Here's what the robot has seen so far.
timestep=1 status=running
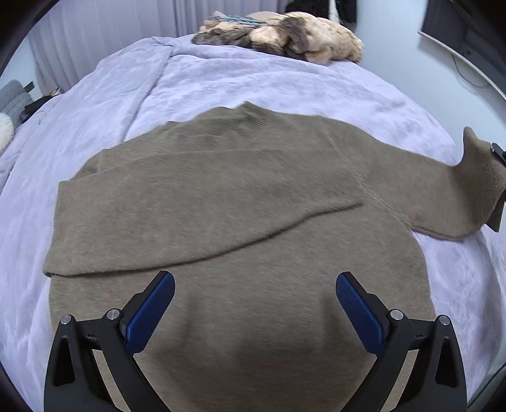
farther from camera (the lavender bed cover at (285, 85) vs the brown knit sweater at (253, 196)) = the lavender bed cover
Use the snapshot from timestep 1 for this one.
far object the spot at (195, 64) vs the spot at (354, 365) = the spot at (195, 64)
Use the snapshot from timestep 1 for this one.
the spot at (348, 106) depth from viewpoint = 27.8 cm
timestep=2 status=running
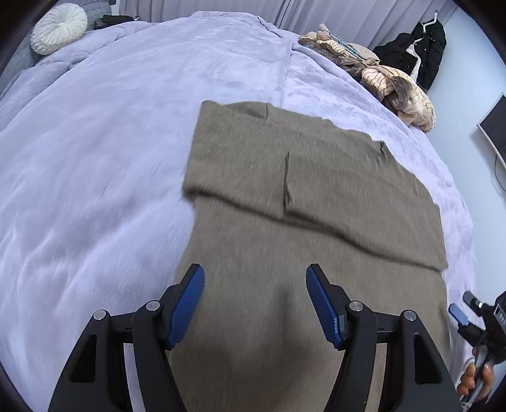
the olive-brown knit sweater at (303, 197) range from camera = 19.4 cm
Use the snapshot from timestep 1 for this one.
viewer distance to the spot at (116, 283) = 14.0 cm
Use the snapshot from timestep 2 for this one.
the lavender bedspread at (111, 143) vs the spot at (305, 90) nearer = the lavender bedspread at (111, 143)
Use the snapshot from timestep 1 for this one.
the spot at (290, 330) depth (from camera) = 13.2 cm
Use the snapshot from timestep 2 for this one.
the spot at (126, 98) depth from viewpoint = 19.1 cm
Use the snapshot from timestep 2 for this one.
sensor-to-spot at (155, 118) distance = 18.8 cm
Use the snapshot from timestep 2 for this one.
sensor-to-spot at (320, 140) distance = 24.8 cm
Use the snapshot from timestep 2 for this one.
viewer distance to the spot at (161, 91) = 21.6 cm
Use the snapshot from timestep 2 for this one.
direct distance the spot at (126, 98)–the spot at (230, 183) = 20.5 cm
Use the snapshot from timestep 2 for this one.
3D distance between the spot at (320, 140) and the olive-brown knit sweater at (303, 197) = 11.0 cm
